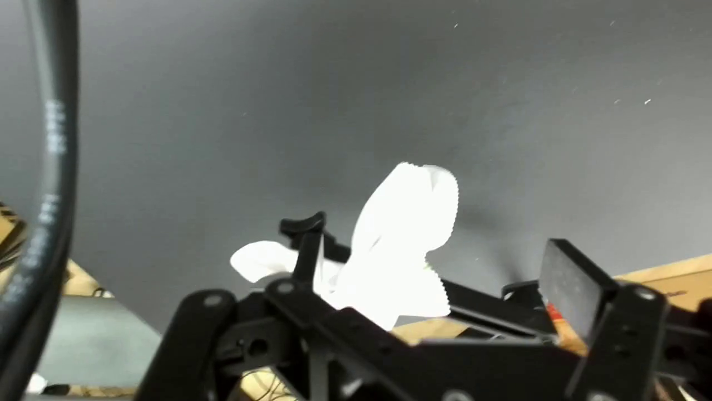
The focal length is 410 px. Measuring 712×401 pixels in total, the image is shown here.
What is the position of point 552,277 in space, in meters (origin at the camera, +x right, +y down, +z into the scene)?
(0.073, 0.028, 0.154)

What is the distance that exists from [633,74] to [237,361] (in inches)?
19.78

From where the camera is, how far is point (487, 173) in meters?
0.518

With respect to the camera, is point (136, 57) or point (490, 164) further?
point (490, 164)

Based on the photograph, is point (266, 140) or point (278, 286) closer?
point (278, 286)

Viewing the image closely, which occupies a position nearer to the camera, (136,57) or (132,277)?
(136,57)

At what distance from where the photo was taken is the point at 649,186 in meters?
0.549

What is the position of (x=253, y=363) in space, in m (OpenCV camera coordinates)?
(-0.029, 0.045, 0.115)

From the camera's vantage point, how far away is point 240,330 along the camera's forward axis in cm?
10.9

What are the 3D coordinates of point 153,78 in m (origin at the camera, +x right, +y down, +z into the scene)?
(-0.207, -0.125, 0.412)

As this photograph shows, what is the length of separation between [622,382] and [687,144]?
1.880 ft

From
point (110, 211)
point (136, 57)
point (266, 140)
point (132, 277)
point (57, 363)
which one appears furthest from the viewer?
point (57, 363)

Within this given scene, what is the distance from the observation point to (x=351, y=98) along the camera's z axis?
44.0 centimetres

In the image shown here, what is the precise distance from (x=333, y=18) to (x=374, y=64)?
0.060 meters

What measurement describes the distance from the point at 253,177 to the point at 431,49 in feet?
0.830

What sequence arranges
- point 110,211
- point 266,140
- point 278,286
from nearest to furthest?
point 278,286
point 266,140
point 110,211

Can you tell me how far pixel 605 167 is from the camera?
1.720 feet

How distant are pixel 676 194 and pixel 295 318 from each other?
645 mm

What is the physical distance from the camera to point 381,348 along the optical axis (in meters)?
0.085

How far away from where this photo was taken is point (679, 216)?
589 millimetres

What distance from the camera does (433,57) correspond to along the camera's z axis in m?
0.417

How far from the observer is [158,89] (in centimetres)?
42.0
